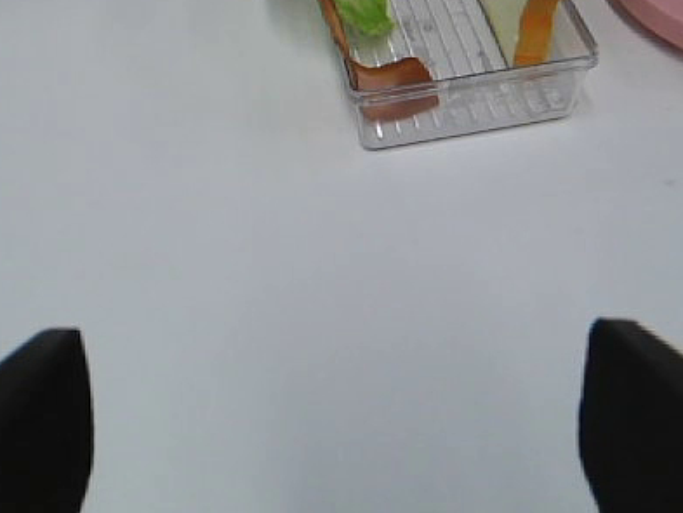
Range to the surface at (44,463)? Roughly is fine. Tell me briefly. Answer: Looks like 4 inches.
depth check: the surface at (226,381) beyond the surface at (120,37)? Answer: Nope
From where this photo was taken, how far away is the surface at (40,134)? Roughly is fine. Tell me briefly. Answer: I'd say 19 inches.
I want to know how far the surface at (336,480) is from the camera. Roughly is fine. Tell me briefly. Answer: Roughly 15 inches from the viewpoint.
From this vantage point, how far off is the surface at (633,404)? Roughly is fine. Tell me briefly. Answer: It's roughly 4 inches from the lens.
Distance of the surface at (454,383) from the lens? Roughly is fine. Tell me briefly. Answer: The surface at (454,383) sits about 15 inches away.
